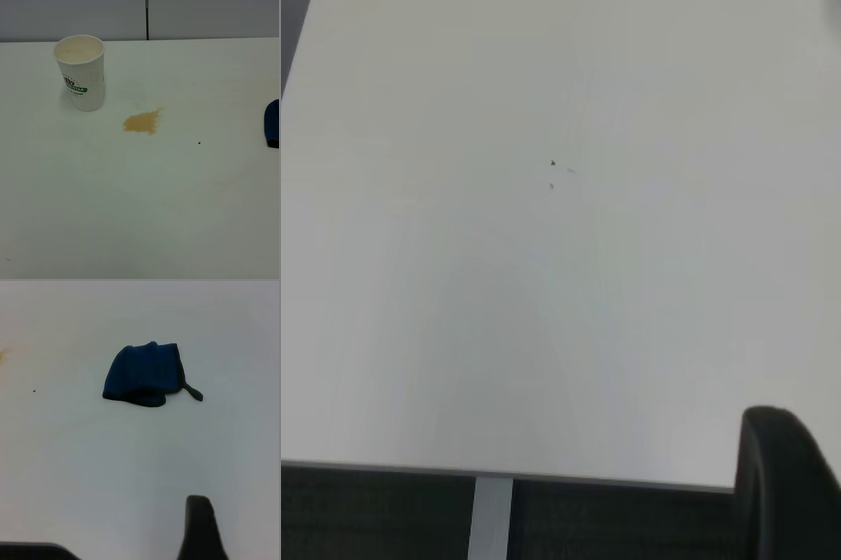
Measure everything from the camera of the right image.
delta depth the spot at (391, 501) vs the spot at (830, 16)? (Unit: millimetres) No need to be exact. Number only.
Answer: 675
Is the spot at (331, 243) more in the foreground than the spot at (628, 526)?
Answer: Yes.
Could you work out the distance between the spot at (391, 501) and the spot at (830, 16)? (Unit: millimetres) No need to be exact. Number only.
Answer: 1042
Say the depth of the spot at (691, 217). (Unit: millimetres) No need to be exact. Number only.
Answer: 544
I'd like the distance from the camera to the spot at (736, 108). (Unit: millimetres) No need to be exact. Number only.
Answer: 588
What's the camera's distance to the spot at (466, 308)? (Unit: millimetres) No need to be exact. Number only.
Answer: 513
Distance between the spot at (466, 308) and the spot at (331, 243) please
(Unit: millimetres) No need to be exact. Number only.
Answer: 111
